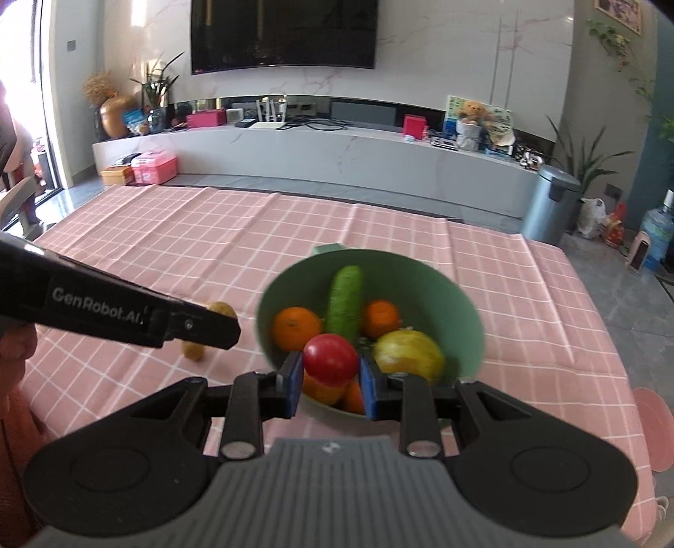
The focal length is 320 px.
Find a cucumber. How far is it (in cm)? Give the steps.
Location: (342, 318)
Endpoints: (328, 302), (361, 306)
Apparent size = √((361 − 328)² + (306 − 302)²) = 33 px
Physical size ≈ 3.1 cm
Distance = focal length × physical size ÷ apparent size = 320 × 3.1 ÷ 33 = 30.1 cm
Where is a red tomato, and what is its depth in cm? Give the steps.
Location: (328, 356)
Endpoints: (316, 380), (345, 339)
Apparent size = √((345 − 316)² + (380 − 339)²) = 50 px
Physical size ≈ 2.2 cm
Distance = focal length × physical size ÷ apparent size = 320 × 2.2 ÷ 50 = 14.1 cm
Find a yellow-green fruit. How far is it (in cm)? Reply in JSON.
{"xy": [405, 350], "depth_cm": 25.4}
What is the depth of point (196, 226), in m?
0.523
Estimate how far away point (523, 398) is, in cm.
27.5
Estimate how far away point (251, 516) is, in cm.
3.8
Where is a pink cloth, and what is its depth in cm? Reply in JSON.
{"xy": [202, 246], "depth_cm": 47.0}
